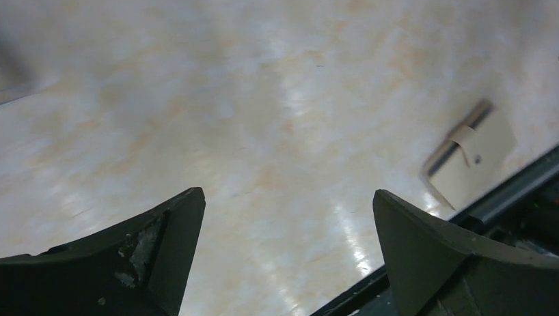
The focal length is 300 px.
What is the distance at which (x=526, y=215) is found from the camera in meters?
0.388

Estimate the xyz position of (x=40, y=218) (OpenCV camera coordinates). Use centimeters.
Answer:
(-16.2, 4.1, 20.2)

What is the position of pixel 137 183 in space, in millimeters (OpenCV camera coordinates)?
(-104, 18, 217)

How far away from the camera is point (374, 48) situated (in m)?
0.249

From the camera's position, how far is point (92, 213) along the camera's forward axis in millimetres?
213

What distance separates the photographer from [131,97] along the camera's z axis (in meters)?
0.199

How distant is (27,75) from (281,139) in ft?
0.554

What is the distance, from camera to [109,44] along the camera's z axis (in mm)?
185

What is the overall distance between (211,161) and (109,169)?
7.0 centimetres

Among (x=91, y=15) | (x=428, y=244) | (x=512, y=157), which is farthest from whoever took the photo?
(x=512, y=157)

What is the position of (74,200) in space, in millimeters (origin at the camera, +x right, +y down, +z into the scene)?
(-142, 30, 206)

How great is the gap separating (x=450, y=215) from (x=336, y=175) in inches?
7.22

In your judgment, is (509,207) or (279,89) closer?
(279,89)

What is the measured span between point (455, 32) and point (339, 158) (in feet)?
0.533

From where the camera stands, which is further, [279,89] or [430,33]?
[430,33]

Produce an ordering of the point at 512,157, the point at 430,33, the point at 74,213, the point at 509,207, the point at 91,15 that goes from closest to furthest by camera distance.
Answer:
1. the point at 91,15
2. the point at 74,213
3. the point at 430,33
4. the point at 512,157
5. the point at 509,207

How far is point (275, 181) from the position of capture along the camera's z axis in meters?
0.256

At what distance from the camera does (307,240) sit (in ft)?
0.950

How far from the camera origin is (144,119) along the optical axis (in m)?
0.205

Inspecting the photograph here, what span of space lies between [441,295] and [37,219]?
0.794 ft

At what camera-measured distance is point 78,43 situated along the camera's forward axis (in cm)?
17.9

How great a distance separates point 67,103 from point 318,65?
176mm

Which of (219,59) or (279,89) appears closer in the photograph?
(219,59)
